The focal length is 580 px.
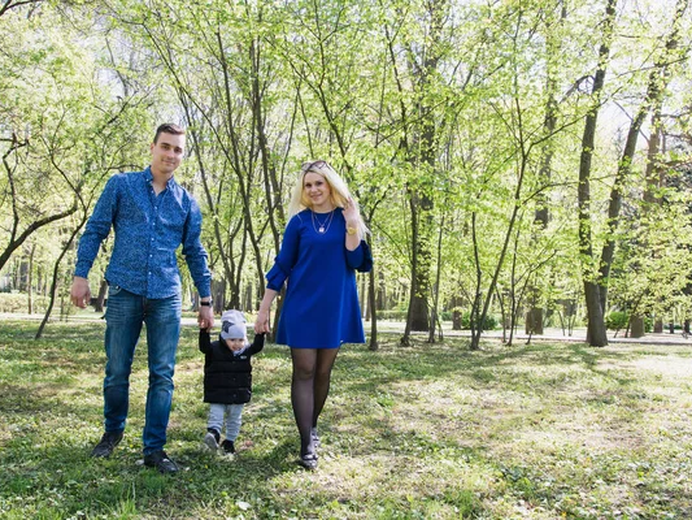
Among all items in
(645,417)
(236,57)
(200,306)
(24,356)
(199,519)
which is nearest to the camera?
(199,519)

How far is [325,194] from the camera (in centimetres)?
405

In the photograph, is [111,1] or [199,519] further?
[111,1]

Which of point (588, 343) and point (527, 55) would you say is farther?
point (588, 343)

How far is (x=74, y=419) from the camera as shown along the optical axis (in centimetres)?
510

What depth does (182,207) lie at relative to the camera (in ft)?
13.1

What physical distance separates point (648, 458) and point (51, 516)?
429 centimetres

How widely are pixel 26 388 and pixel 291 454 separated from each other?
3.94 meters

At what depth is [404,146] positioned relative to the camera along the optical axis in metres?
11.3

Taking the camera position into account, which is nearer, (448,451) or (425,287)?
(448,451)

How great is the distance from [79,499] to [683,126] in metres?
14.2

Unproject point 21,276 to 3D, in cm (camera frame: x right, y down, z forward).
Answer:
(-2583, 129, 4590)

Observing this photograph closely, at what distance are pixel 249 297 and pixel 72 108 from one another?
106ft

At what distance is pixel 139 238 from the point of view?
147 inches

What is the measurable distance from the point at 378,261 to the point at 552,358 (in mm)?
6220

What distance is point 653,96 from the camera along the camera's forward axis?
14.2 metres

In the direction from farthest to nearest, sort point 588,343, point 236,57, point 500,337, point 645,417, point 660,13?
point 500,337 > point 588,343 > point 660,13 > point 236,57 > point 645,417

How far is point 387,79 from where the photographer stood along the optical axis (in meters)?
12.0

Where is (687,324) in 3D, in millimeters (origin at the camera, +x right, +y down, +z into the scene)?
(18127, 3415, 31483)

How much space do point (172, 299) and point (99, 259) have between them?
2252 centimetres

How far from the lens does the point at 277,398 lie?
6530mm

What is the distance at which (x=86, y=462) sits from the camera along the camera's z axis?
3.76 m

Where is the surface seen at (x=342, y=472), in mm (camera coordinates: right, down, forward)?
(-27, 1420, 3909)
